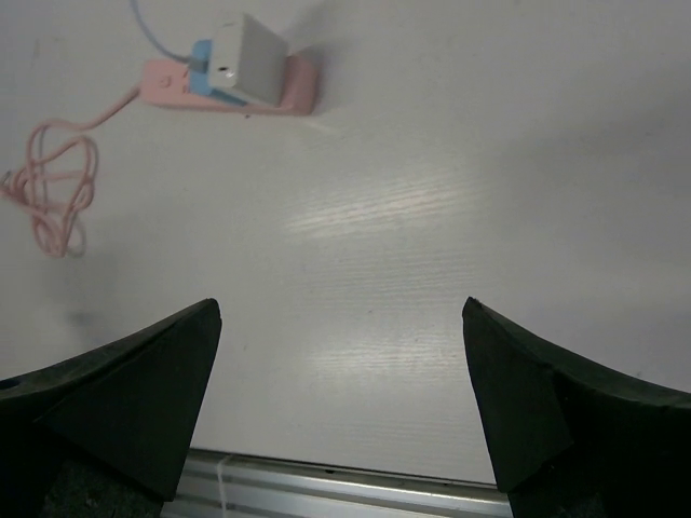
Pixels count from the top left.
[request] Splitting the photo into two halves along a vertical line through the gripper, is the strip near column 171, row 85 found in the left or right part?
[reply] left
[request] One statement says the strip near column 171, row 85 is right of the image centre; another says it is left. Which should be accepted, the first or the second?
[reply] the second
